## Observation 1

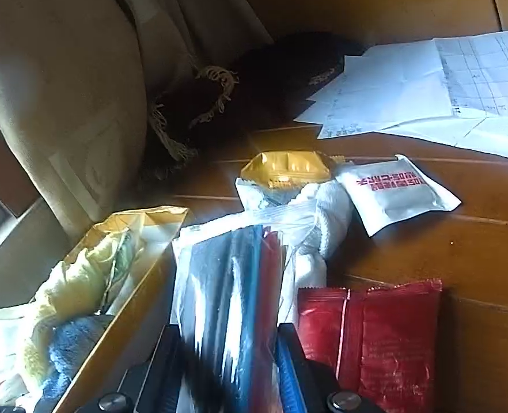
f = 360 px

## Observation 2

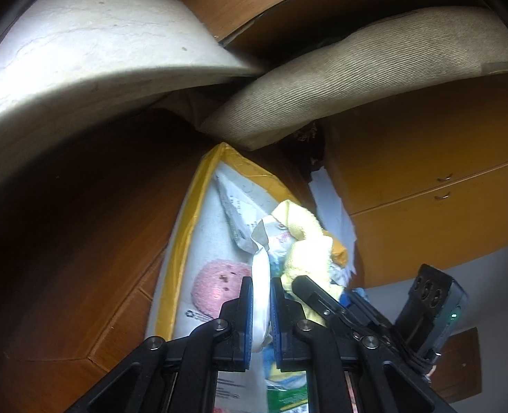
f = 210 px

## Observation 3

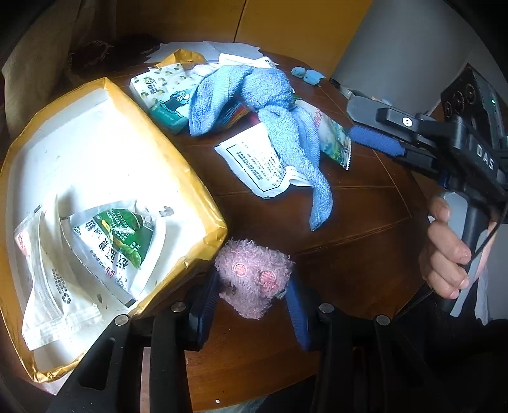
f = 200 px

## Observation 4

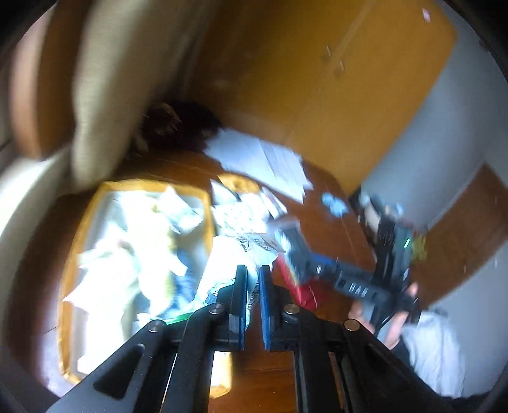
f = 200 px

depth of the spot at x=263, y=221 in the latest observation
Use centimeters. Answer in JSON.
{"result_cm": 36.2}

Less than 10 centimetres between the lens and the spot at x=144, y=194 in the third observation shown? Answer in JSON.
{"result": false}

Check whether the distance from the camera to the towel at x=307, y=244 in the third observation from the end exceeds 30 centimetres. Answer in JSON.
{"result": false}

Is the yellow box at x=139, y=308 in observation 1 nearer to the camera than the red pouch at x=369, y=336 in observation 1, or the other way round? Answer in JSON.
{"result": "red pouch"}

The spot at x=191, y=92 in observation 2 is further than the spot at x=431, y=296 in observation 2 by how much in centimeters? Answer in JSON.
{"result_cm": 6.0}

